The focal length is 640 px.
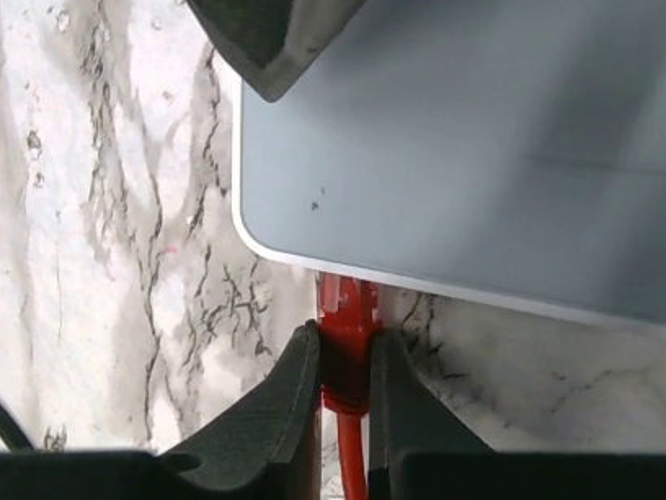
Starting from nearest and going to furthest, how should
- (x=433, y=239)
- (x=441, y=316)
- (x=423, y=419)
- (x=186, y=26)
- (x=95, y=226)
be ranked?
(x=423, y=419) → (x=433, y=239) → (x=441, y=316) → (x=186, y=26) → (x=95, y=226)

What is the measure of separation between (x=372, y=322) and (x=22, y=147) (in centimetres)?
14.5

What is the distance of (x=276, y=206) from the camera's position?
134mm

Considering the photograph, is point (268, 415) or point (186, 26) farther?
point (186, 26)

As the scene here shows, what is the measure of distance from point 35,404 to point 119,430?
0.154 ft

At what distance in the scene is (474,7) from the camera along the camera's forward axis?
0.104 metres

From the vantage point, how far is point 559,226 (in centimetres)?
10.2

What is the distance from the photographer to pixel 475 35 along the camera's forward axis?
0.104m

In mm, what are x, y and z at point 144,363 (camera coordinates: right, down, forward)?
(-59, 36, 205)

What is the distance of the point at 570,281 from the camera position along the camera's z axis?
0.336 ft

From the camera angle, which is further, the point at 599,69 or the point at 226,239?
the point at 226,239

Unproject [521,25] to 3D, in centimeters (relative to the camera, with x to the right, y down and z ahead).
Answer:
(3.0, -3.6, 10.0)

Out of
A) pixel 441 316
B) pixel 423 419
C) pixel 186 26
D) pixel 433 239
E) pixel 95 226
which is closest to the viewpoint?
pixel 423 419

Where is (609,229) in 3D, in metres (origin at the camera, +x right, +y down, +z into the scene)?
(0.044, -0.003, 0.098)

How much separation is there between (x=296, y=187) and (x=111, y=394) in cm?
12.5

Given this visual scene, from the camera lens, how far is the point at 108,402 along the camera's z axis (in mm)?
219

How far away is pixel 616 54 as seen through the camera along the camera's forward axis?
9.4cm

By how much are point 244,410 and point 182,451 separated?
17 mm

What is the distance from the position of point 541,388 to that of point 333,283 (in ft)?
0.164

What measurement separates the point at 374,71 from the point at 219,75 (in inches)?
2.52

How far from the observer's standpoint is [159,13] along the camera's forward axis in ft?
0.574

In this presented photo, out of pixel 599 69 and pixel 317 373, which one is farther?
pixel 317 373

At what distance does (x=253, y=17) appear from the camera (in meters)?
0.085
